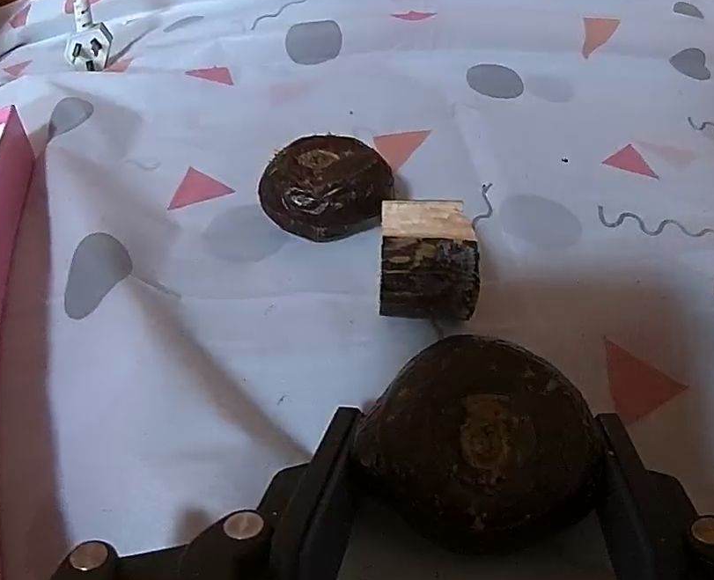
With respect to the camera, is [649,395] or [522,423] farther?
[649,395]

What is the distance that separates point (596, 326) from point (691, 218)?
0.081 metres

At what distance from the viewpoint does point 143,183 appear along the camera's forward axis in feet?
0.679

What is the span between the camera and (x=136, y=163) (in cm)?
21.7

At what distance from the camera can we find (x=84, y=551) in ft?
0.248

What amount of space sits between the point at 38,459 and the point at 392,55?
25.3 centimetres

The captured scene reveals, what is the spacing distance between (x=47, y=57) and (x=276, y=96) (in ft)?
0.761

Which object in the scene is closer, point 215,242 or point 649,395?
point 649,395

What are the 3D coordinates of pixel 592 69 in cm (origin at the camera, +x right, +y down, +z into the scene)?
(13.2, -13.0, 27.4)

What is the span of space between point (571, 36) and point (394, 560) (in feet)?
0.946

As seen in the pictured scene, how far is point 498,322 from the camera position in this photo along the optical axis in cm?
15.3

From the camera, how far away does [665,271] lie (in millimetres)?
165

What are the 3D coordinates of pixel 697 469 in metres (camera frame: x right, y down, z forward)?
(0.085, 0.047, 0.113)

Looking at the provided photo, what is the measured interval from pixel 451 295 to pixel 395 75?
166mm

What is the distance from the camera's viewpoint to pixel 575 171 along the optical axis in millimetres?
209

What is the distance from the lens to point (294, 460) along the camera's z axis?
0.403 feet

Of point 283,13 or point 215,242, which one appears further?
point 283,13

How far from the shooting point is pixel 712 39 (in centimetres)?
27.2

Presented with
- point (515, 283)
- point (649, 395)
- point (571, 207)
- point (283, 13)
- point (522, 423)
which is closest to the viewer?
point (522, 423)

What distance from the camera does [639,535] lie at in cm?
6.9

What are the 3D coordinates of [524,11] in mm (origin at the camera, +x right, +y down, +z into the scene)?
(107, -193, 325)

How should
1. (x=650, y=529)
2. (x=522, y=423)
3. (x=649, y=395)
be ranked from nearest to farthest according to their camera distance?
1. (x=650, y=529)
2. (x=522, y=423)
3. (x=649, y=395)

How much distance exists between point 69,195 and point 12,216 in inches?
1.09
